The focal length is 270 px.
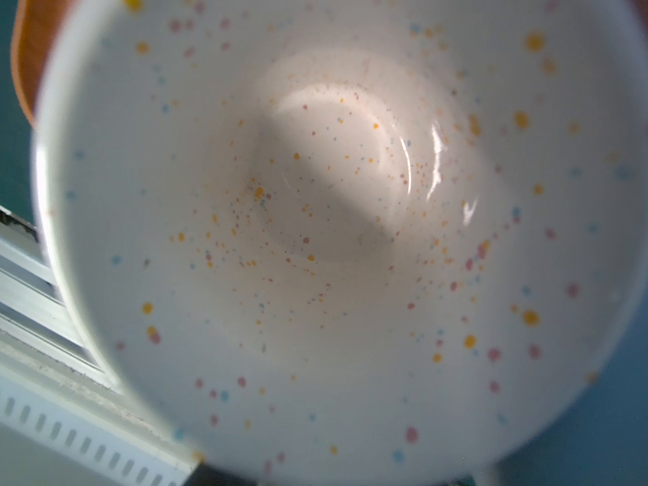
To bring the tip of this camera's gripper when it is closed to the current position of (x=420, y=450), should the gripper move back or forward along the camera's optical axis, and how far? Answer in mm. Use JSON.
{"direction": "back", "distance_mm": 38}

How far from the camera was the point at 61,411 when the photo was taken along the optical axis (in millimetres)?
178

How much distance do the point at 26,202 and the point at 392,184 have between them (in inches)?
7.46

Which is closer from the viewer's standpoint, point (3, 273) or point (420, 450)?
point (420, 450)

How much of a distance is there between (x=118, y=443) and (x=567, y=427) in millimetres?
286

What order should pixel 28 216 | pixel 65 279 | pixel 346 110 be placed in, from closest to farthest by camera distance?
pixel 65 279 < pixel 346 110 < pixel 28 216

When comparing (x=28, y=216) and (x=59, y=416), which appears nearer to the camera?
(x=28, y=216)

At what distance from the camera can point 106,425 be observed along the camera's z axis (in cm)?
18.1

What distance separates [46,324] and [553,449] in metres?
0.320

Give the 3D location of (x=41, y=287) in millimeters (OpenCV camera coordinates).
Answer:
(-166, 25, 152)

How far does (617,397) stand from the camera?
6.86 inches

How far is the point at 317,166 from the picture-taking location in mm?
112

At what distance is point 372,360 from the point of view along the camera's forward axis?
0.077m

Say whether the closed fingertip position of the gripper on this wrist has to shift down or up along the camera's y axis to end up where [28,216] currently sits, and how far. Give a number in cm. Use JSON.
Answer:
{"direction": "up", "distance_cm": 5.7}

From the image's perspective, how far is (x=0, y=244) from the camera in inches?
5.67

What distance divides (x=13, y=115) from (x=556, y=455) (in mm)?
356

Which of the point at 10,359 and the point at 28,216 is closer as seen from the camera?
the point at 28,216

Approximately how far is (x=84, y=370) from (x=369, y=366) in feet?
0.642

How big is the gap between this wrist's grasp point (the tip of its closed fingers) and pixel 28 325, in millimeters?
187

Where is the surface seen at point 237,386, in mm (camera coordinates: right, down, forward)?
(-20, 31, 64)

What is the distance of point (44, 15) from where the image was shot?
0.339 ft

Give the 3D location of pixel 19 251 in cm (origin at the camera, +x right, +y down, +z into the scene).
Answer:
(-17.4, 0.5, 14.5)

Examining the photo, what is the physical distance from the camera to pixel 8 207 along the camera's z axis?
0.449ft

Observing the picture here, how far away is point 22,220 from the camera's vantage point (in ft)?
0.459

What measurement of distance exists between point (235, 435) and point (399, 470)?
34mm

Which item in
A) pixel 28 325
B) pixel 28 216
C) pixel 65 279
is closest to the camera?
pixel 65 279

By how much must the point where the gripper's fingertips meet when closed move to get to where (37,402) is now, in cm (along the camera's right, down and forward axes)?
(-18.2, 5.4, 7.8)
